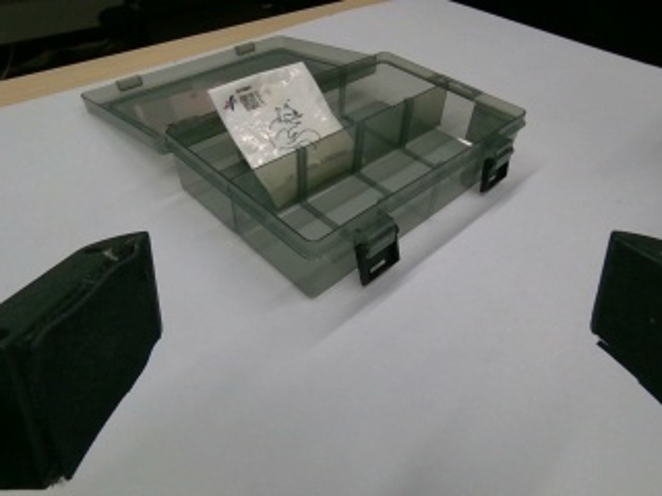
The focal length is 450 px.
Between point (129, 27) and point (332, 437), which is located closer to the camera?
point (332, 437)

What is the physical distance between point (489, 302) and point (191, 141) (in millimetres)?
200

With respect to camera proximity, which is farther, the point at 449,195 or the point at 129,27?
the point at 129,27

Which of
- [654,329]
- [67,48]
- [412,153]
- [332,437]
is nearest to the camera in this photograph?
[654,329]

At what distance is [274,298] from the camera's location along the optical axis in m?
0.228

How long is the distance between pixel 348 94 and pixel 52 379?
33.0 cm

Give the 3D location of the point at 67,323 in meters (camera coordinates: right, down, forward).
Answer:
(-0.038, 0.011, 0.065)

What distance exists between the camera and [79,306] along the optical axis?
2.66 inches

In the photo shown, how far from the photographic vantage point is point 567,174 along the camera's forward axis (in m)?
0.319

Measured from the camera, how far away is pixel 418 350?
20.8 centimetres

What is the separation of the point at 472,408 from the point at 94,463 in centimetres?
15.0

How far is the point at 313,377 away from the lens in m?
0.197

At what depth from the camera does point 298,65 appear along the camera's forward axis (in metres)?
0.312

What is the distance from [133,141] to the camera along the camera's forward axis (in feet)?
1.067

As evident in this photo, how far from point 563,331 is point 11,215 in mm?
308

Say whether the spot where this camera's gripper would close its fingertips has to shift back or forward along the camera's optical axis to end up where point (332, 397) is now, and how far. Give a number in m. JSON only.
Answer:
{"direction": "forward", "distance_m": 0.079}

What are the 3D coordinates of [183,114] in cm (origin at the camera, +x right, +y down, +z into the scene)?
(-11.2, -10.1, 34.5)

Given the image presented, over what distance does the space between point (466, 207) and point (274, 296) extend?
139 mm

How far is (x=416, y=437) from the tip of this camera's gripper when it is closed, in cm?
10.2

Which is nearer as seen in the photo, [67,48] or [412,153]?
[412,153]

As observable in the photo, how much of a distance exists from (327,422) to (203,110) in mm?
263

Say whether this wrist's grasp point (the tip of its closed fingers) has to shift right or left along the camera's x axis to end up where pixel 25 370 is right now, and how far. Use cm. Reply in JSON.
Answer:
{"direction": "left", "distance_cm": 5.3}

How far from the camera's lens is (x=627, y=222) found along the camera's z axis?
0.282 metres

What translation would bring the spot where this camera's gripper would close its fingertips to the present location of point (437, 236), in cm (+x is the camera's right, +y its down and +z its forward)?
(4.9, -0.9, 15.4)

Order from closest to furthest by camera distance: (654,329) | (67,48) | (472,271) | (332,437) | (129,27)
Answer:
(654,329), (332,437), (472,271), (129,27), (67,48)

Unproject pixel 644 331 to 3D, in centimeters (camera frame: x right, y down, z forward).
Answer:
(5.4, 1.5, 7.5)

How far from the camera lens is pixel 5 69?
1.613 m
